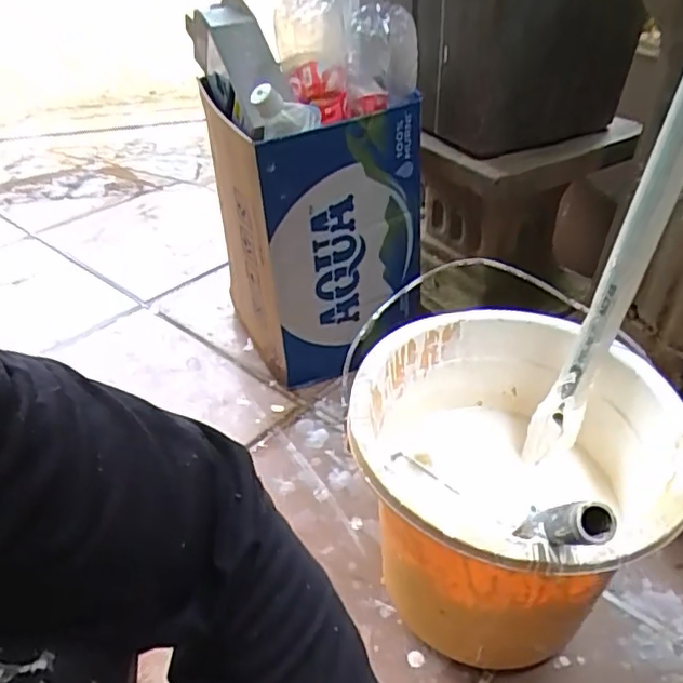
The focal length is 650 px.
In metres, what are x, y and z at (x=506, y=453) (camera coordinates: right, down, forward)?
(0.175, 0.119, 0.689)

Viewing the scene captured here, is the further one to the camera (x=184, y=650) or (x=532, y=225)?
(x=532, y=225)

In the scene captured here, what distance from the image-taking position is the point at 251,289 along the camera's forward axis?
0.974m

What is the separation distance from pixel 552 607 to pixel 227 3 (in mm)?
916

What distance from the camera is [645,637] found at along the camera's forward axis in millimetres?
670

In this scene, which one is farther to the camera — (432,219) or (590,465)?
(432,219)

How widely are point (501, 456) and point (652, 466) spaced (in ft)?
0.480

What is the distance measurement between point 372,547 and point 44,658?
1.820 feet

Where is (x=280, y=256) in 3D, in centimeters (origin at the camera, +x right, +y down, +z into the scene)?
(-8.1, -11.3, 86.2)

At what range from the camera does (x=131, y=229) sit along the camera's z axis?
1.460 meters

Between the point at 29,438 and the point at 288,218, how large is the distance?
0.610 meters

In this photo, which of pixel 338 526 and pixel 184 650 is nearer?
pixel 184 650

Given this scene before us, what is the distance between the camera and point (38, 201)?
5.167 ft

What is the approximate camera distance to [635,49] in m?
0.932

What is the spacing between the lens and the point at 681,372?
31.39 inches

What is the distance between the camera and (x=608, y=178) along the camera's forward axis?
98.8cm

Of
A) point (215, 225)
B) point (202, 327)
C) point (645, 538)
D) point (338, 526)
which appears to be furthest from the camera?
point (215, 225)

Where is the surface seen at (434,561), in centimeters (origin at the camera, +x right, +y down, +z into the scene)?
(7.8, 18.4, 54.3)

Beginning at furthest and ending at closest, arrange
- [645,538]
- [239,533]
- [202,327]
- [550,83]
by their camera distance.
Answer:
1. [202,327]
2. [550,83]
3. [645,538]
4. [239,533]

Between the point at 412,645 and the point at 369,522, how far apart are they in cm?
16.4

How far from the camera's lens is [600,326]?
60.8 cm

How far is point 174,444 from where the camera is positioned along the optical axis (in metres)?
0.304

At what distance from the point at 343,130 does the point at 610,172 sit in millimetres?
436
